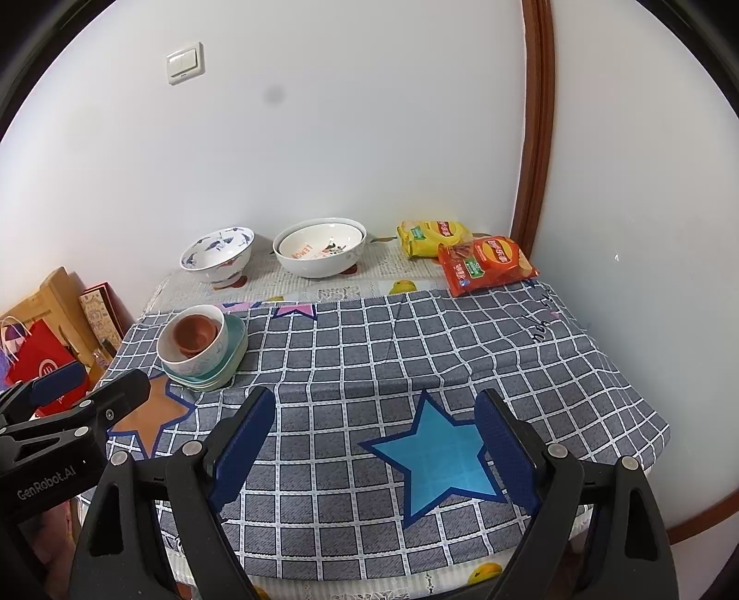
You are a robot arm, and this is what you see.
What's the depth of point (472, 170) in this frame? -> That's 61.9 cm.
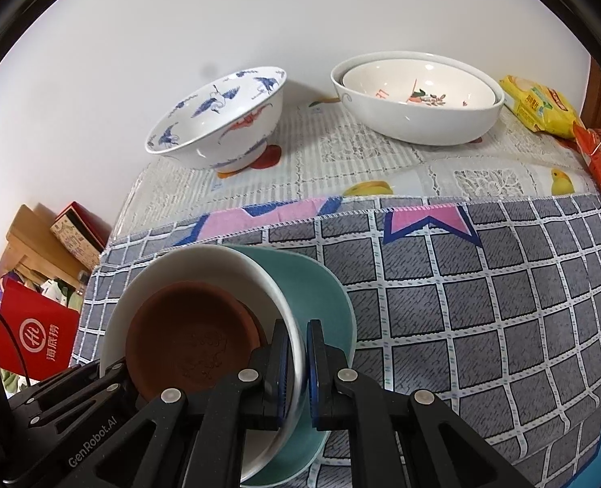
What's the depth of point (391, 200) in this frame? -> That's 19.1 cm.
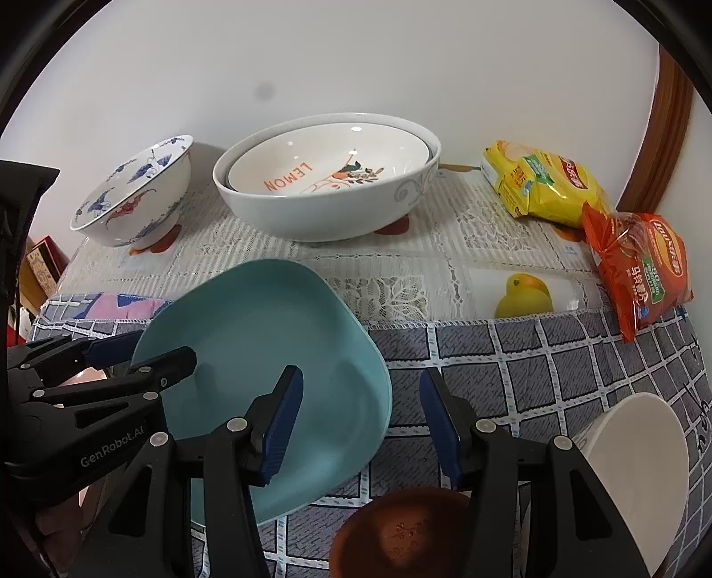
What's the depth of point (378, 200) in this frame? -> That's 16.3 cm.
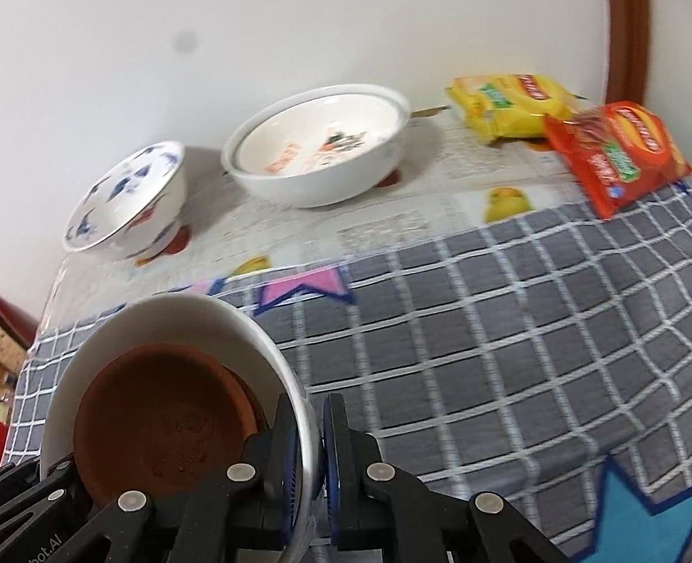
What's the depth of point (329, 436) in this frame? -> That's 8.9 cm.
